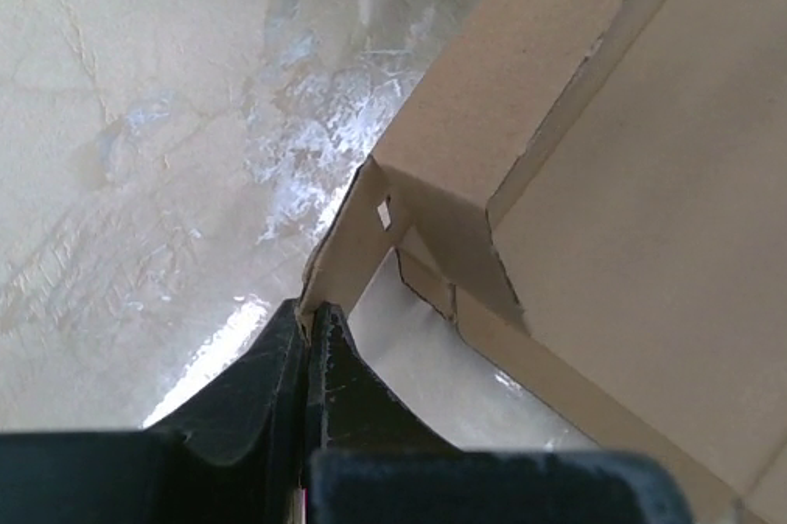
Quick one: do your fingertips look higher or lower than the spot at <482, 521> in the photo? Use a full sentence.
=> The fingertips are higher in the photo.
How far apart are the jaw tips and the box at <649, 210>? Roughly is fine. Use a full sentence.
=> The box at <649, 210> sits 164 mm from the gripper's fingertips.
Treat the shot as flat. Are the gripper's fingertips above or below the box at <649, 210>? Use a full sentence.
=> In the shot, the gripper's fingertips are below the box at <649, 210>.
